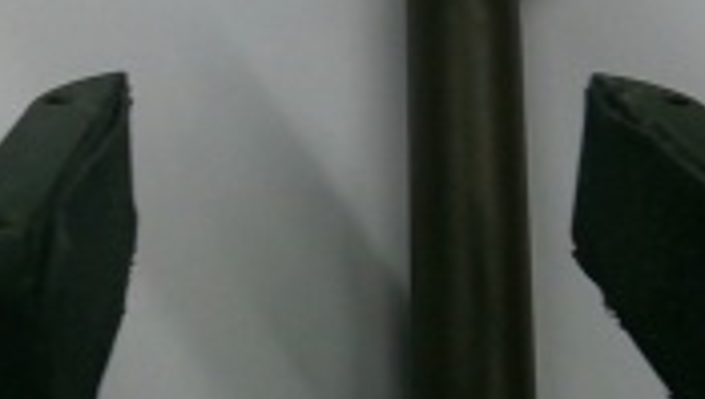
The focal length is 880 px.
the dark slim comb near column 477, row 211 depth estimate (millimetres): 141
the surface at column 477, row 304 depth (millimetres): 141
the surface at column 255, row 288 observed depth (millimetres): 146
